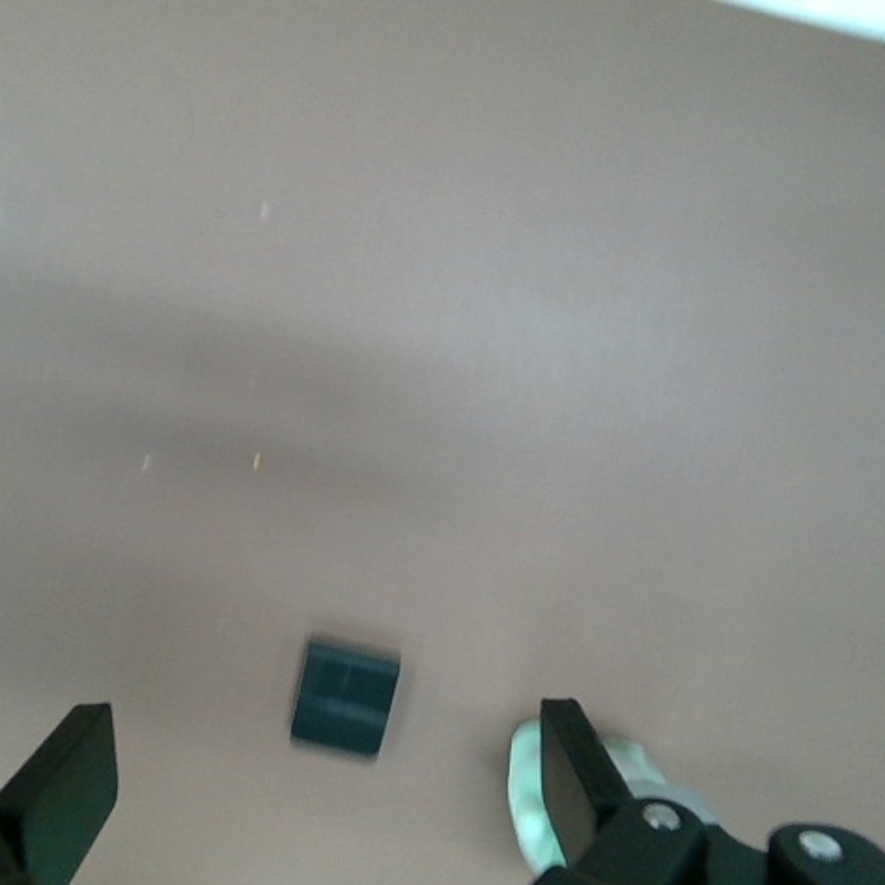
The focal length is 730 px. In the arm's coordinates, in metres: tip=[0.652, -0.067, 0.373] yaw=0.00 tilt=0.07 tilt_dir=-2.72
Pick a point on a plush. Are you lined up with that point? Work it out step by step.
Plush: pixel (525, 794)
Going straight down, the gripper lands at: (390, 459)
Gap right in the picture ≈ 0.093 m
Gap up in the picture ≈ -0.221 m
Picture right, in the arm's axes = (cos(yaw), sin(yaw)) = (cos(0.00), sin(0.00)) = (1.000, 0.000)
Picture up, in the arm's axes = (-sin(yaw), cos(yaw)) = (0.000, 1.000)
Move = gap right × picture right + gap up × picture up = 0.093 × (1.000, 0.000) + (-0.221) × (0.000, 1.000) = (0.093, -0.221) m
New position = tip + move = (0.652, -0.067) + (0.093, -0.221) = (0.745, -0.288) m
Length of the move = √(0.093² + (-0.221)²) = 0.240 m
Lined up (within 0.02 m)? 0.240 ≥ 0.02, so no
